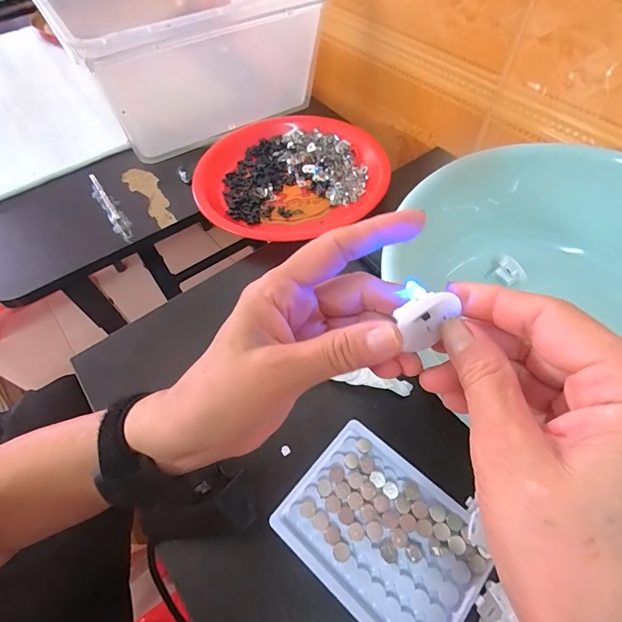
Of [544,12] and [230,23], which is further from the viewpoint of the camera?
[230,23]

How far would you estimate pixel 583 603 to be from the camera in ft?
0.32

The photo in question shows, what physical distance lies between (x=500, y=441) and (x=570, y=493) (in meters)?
0.02

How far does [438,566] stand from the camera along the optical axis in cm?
25.4

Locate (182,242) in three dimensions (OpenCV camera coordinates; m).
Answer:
(-0.194, -0.104, 0.575)

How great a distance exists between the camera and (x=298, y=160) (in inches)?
19.27

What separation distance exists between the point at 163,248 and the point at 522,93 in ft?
1.60

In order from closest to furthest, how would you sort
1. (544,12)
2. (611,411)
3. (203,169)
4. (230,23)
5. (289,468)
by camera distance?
(611,411), (289,468), (544,12), (230,23), (203,169)

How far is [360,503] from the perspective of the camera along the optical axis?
271mm

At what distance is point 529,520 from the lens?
10.9 cm

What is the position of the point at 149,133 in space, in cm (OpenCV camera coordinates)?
(-21.7, -23.9, 51.0)

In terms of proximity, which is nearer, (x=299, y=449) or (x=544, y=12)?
(x=299, y=449)

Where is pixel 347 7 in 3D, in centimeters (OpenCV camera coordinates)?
(4.8, -39.5, 49.5)

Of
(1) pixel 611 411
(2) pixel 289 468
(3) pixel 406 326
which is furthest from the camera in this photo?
(2) pixel 289 468

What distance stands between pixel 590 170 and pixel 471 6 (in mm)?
213

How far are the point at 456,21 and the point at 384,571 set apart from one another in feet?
1.70

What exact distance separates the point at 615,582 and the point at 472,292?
102 millimetres

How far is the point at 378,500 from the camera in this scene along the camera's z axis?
271mm

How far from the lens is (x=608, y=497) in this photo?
10.2cm

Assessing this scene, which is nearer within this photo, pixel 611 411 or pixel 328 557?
pixel 611 411

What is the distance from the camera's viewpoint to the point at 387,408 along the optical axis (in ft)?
1.08

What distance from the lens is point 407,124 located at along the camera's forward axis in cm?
53.7

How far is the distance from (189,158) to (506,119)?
0.38 meters
